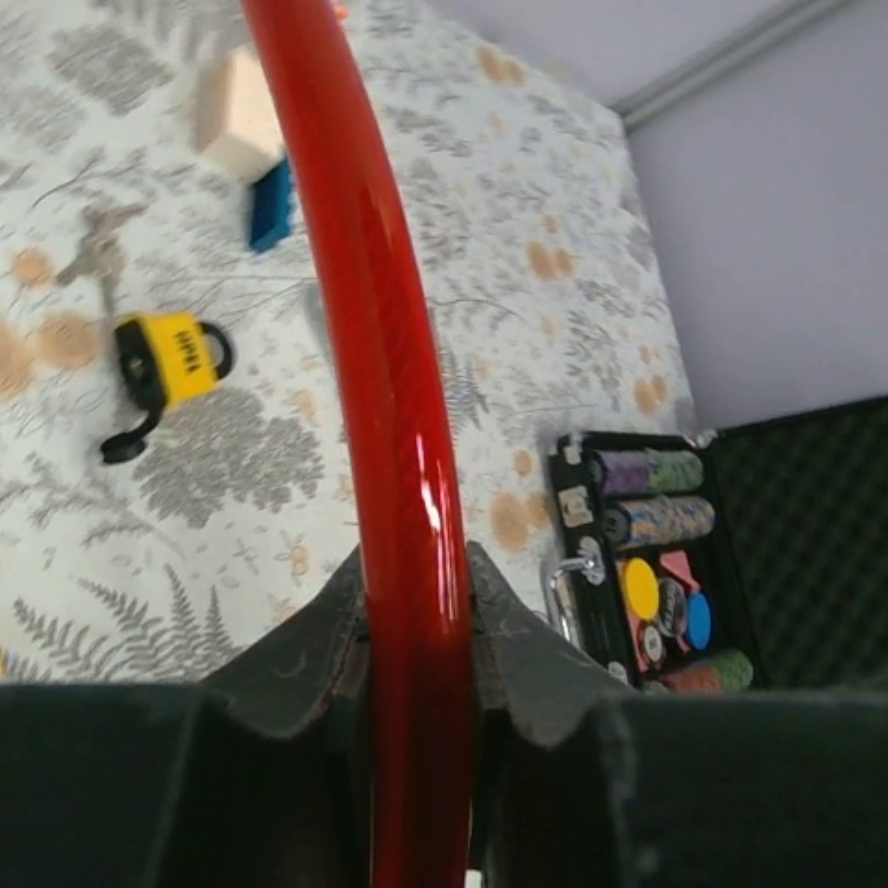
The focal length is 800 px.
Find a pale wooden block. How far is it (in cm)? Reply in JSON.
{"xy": [235, 111], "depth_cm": 46.5}
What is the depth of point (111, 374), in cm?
40.0
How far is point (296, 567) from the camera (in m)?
0.451
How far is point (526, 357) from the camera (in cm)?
67.2
